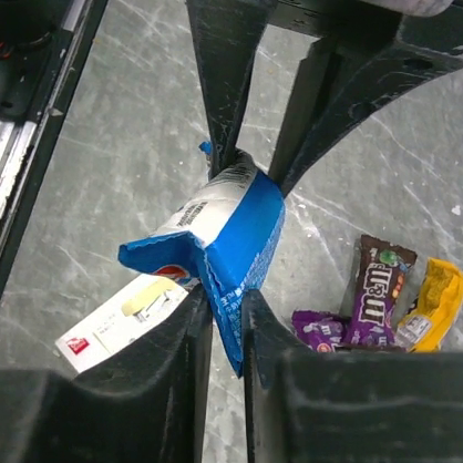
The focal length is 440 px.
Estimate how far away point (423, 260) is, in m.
0.467
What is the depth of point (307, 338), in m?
0.396
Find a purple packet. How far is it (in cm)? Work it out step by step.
Position in the image: (319, 329)
Edges: (296, 329), (342, 334)
Apparent size = sqrt((342 - 296)**2 + (334 - 329)**2) = 46 px
Actual size ~ 4.3 cm
Distance from the camera = focal length * actual size / apparent size = 440 * 4.3 / 46 = 41.1 cm
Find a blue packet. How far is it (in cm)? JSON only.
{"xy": [218, 243], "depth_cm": 13.1}
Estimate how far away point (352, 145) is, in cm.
49.1
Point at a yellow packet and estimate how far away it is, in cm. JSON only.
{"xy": [422, 329], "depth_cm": 40.4}
